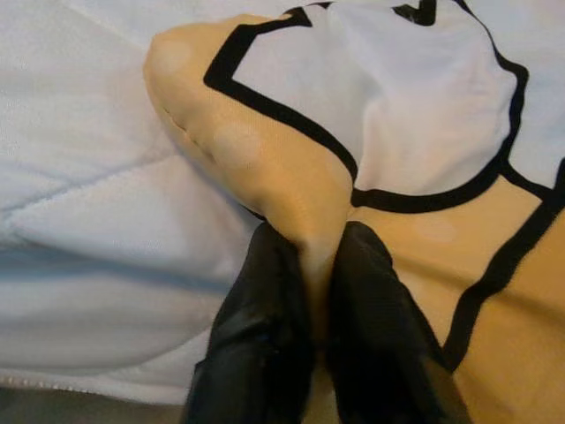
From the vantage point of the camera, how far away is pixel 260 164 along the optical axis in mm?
74

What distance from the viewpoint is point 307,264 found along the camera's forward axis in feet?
0.227

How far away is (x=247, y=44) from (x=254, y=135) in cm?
4.4

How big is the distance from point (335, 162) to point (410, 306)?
1.42 inches

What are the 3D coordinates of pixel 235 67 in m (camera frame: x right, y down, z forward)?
(-0.013, -0.040, 0.100)

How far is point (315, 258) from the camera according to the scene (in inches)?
2.74

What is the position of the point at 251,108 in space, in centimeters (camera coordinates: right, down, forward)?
(-0.7, -2.4, 8.4)

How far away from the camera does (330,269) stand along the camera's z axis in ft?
0.228

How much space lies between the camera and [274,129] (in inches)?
2.95

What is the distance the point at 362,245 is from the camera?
71mm

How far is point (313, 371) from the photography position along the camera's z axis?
0.232 feet

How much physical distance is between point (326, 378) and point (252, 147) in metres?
0.050

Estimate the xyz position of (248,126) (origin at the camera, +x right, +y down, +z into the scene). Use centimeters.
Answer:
(-0.7, -1.7, 7.4)

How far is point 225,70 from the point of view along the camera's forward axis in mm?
96

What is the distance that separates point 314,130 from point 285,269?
4.5cm

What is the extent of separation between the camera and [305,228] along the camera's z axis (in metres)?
0.073

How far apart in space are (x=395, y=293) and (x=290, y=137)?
1.47 inches
